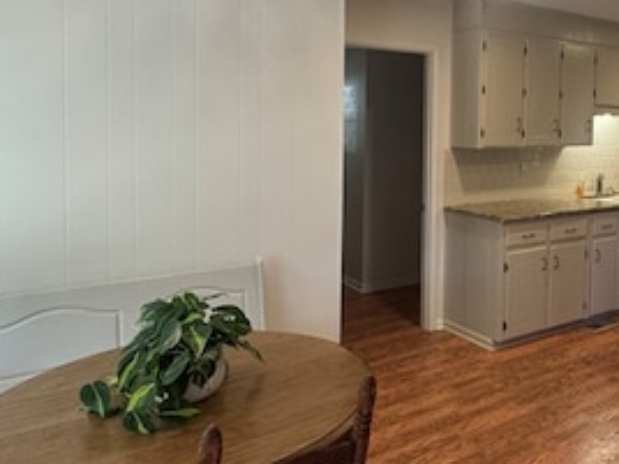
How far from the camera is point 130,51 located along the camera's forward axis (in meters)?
2.89

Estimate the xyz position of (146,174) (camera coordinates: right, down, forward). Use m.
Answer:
(-0.67, -0.28, 3.02)

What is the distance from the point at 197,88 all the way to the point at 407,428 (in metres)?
1.95

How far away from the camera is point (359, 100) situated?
18.5 feet

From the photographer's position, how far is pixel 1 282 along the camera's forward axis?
2870 millimetres

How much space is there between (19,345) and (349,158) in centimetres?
356

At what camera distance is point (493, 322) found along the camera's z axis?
4.10 meters

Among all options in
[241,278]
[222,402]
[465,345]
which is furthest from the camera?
[465,345]

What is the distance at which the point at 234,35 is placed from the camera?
305 cm

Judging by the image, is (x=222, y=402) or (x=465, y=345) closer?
(x=222, y=402)

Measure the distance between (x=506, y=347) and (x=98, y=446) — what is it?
3071mm

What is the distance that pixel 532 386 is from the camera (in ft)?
11.5

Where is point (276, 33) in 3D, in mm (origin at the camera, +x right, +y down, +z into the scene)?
(-135, -1004, 3113)

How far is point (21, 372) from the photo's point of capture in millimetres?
2872

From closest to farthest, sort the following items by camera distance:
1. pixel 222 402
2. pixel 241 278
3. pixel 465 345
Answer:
pixel 222 402, pixel 241 278, pixel 465 345

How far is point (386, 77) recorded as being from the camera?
5507mm

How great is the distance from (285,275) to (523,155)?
2385 mm

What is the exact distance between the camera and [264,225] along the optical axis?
3290mm

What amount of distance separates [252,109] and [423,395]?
1.84 meters

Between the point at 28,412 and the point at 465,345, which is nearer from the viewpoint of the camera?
the point at 28,412

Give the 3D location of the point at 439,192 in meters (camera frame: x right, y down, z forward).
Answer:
(0.99, -0.30, 4.42)

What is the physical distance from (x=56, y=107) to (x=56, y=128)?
0.09 metres
